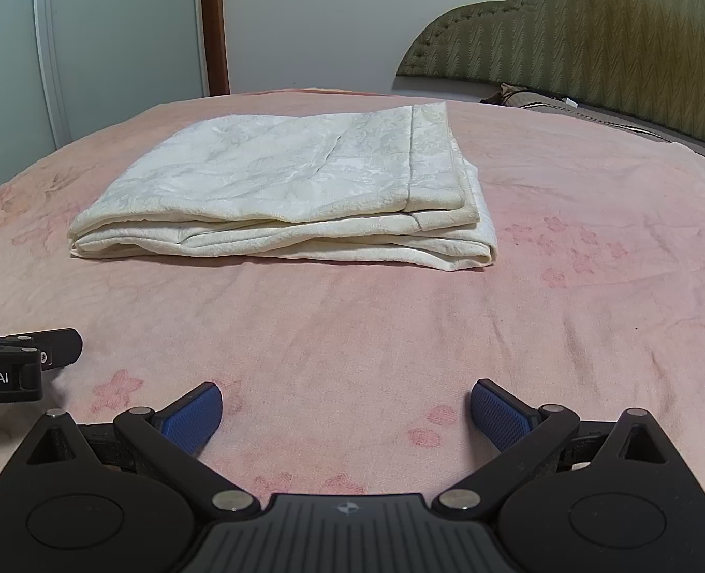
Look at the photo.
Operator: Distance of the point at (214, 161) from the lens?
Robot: about 30.7 cm
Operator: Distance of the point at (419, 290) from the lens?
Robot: about 20.2 cm
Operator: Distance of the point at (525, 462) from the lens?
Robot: about 6.4 cm
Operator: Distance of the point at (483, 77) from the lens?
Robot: about 118.5 cm
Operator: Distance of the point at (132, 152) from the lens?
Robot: about 41.6 cm
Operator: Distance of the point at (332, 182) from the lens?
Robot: about 24.4 cm
